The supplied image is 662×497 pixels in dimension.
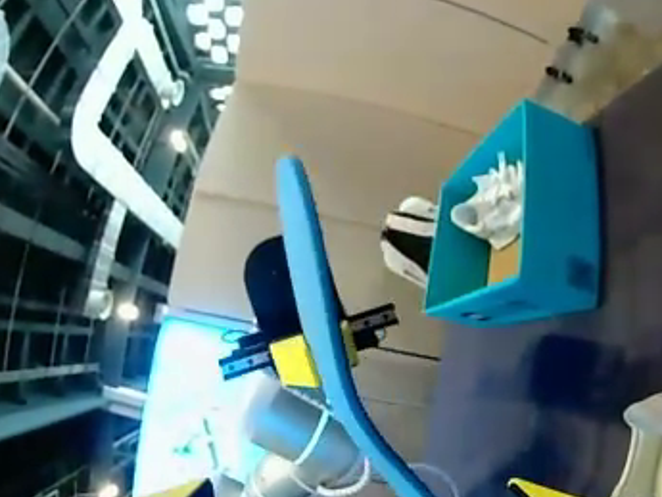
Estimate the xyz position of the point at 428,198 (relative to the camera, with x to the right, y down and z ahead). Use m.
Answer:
(0.566, -0.307, 2.333)

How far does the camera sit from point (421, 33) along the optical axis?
2039 mm

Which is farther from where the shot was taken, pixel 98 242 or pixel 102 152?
pixel 98 242

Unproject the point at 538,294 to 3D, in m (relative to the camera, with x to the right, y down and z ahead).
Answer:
(0.273, 0.051, 0.483)

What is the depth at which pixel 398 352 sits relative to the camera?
2144 mm

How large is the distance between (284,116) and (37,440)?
511.4 cm

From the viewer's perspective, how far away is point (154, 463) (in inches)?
64.16

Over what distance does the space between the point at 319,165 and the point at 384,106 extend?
0.606m

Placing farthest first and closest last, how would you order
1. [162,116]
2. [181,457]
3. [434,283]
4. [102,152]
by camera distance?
[162,116] → [102,152] → [181,457] → [434,283]

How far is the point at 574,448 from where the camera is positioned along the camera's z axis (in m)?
0.417

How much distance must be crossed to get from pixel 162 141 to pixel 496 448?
254.07 inches

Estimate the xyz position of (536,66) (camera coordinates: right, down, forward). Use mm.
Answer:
(1172, -1171, 2044)

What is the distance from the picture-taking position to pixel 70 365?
5165mm

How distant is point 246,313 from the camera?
210.0 centimetres

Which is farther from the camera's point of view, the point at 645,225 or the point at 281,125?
the point at 281,125

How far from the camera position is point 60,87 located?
385.6cm

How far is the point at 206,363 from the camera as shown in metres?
1.829

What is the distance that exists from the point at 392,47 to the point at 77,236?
4855 mm

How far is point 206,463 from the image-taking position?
1675mm

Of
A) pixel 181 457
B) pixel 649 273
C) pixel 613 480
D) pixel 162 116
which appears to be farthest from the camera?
pixel 162 116

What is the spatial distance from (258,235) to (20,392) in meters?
4.603

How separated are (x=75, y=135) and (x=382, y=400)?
13.754 feet

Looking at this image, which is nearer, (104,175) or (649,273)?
(649,273)
